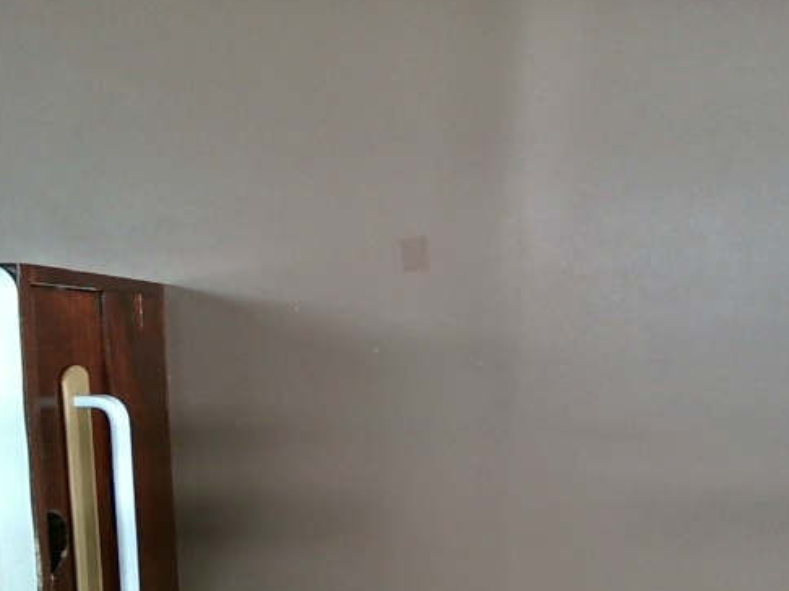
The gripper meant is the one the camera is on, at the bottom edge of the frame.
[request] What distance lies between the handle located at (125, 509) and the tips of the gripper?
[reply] 33.4 cm
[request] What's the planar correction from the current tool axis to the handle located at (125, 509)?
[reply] 19.2 cm left, 7.6 cm down
